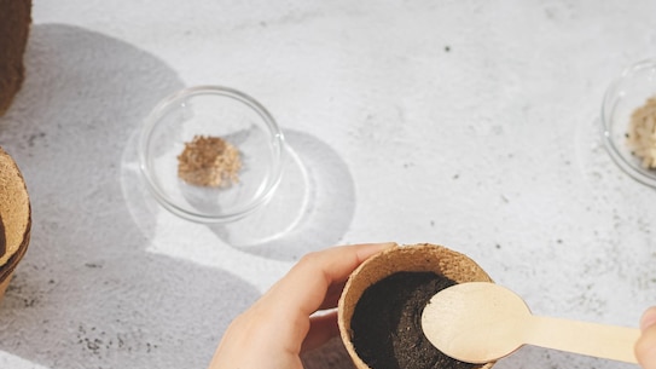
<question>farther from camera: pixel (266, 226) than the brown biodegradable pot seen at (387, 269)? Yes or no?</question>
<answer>yes</answer>
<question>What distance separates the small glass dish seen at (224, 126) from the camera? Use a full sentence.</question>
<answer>The small glass dish seen at (224, 126) lies at roughly 55.3 centimetres from the camera.</answer>
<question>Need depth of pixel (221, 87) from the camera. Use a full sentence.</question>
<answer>The camera sees pixel (221, 87) at a depth of 54.8 centimetres.</answer>
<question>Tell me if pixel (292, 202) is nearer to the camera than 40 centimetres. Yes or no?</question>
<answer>no</answer>
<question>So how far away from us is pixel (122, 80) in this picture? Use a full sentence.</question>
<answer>In camera coordinates, pixel (122, 80) has a depth of 55.2 centimetres.</answer>
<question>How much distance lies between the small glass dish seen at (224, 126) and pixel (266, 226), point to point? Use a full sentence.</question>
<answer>Pixel (266, 226) lies at a distance from the small glass dish seen at (224, 126) of about 6.2 centimetres.</answer>
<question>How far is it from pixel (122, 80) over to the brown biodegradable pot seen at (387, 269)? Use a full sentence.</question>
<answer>As the crow flies, pixel (122, 80) to the brown biodegradable pot seen at (387, 269) is 20.0 centimetres.</answer>
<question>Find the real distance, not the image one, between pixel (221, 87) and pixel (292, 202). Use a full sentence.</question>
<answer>Taking depth into account, pixel (221, 87) and pixel (292, 202) are 7.4 centimetres apart.</answer>
